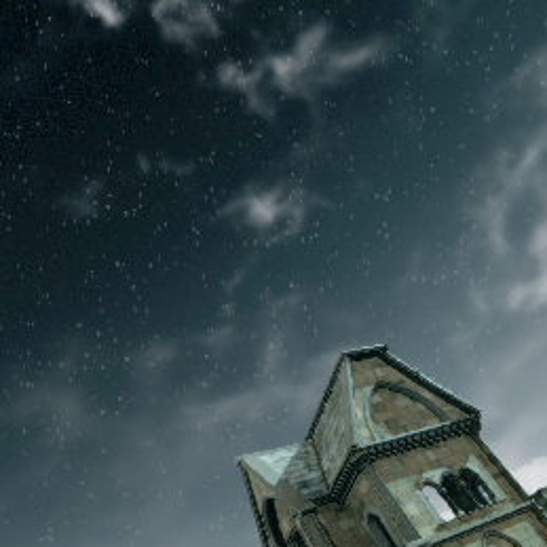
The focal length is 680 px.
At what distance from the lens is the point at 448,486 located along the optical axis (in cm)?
2814

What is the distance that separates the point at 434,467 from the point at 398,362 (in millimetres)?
5127

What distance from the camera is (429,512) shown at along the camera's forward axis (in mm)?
23184

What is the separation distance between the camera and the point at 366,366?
28.4 metres

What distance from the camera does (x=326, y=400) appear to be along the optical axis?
96.3ft

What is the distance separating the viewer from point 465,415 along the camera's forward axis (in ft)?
89.8

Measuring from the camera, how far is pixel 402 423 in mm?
26507

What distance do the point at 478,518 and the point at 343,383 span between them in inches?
290

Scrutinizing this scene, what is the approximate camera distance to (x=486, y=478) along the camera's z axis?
25.1m

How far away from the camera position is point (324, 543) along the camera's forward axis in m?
23.8

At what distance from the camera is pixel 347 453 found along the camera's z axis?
24.2m

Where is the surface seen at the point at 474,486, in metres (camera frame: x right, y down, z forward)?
(8.46, 8.92, 26.88)

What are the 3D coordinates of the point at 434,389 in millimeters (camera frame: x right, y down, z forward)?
(6951, 5000, 27849)

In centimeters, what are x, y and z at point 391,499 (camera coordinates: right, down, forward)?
(431, 806, 2313)
